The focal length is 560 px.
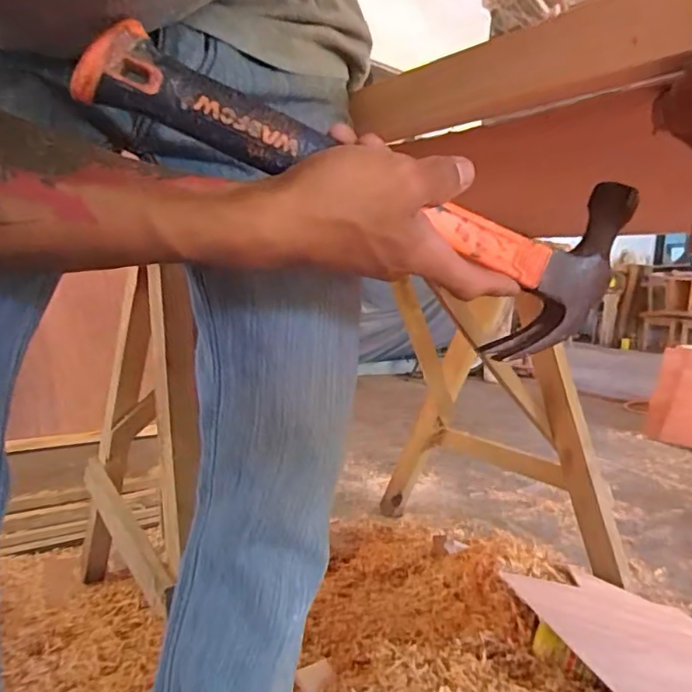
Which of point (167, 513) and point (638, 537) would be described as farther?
point (638, 537)

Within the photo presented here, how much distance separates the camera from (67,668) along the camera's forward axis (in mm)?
794

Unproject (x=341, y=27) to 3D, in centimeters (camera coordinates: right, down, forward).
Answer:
(-0.4, -24.7, 44.4)

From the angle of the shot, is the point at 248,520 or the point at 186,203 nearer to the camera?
the point at 186,203

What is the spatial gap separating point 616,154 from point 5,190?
3.964ft

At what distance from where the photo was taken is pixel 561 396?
112.3 cm

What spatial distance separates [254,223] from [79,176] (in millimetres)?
79

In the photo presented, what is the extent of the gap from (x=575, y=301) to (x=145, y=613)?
0.89 meters

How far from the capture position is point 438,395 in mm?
1330

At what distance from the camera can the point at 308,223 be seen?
0.28 metres

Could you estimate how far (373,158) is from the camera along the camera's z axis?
0.913 ft

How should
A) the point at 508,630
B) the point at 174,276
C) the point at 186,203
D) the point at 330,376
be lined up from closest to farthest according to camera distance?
the point at 186,203
the point at 330,376
the point at 174,276
the point at 508,630

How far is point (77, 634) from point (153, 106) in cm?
92.8

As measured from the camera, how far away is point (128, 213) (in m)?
0.25

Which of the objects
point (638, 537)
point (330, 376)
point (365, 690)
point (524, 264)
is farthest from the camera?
point (638, 537)

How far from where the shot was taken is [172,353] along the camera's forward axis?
70.4cm

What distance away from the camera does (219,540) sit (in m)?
0.45

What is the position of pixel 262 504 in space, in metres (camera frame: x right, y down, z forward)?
(-0.064, 0.121, 0.427)

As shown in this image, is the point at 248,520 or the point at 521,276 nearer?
the point at 521,276

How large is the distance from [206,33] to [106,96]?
0.13 m

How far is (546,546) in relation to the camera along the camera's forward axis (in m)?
1.41

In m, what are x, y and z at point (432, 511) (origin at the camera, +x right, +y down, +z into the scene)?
(0.245, 0.468, 1.587)

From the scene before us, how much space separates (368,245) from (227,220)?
7.1 cm
